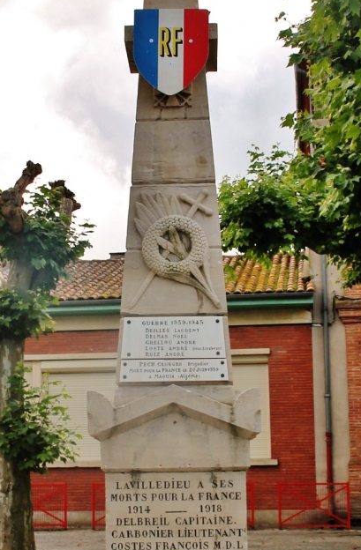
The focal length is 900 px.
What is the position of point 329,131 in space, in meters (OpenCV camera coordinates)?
(1.22, -1.17, 7.56)

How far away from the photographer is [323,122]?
2173 cm

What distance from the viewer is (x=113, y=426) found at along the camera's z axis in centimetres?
506

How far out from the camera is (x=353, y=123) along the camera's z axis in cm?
744

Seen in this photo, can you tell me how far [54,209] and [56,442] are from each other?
3.02 meters

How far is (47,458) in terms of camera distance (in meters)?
11.0

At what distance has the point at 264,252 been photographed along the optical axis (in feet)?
49.3

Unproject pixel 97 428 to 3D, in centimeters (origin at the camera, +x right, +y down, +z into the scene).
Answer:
(-47, 87, 505)

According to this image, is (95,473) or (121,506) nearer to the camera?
(121,506)

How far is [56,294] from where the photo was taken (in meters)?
21.5

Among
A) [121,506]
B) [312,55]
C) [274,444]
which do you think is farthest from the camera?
[274,444]

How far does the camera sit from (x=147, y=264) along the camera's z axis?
5584 millimetres

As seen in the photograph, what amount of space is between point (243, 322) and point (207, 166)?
49.5 ft

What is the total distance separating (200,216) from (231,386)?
109cm

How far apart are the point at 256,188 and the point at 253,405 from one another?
9872 mm

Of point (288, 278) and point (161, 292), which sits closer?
point (161, 292)

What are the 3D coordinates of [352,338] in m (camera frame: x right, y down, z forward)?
(3.86, 1.42, 20.44)

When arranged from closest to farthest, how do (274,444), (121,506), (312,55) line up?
1. (121,506)
2. (312,55)
3. (274,444)

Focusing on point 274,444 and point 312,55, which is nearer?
point 312,55

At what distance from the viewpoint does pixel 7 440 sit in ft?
36.2

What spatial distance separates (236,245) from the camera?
48.6 feet

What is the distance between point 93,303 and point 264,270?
14.9 ft

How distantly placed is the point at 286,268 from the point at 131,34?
1727 centimetres
